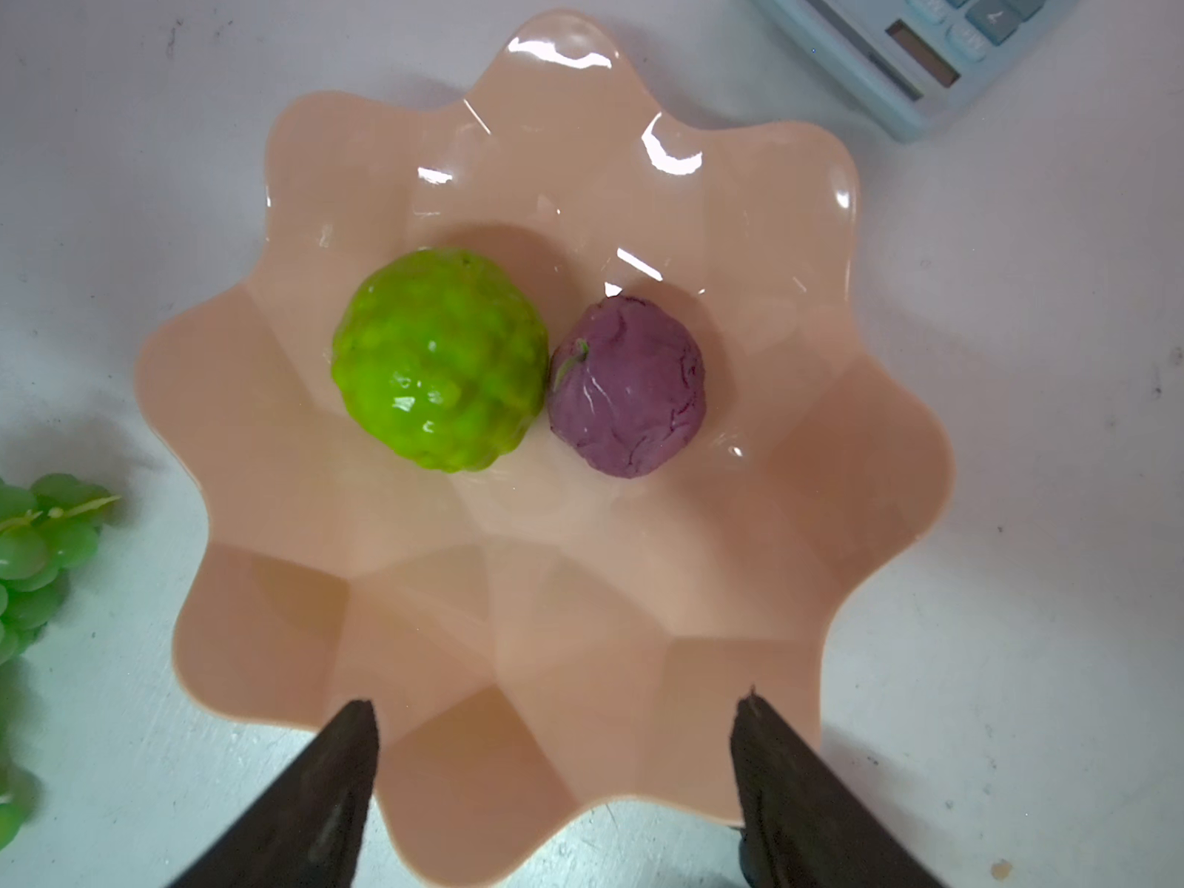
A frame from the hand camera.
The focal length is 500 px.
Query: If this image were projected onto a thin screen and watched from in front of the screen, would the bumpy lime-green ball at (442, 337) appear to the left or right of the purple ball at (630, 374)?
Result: Left.
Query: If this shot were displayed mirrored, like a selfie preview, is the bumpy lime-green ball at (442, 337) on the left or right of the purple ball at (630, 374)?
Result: Right.
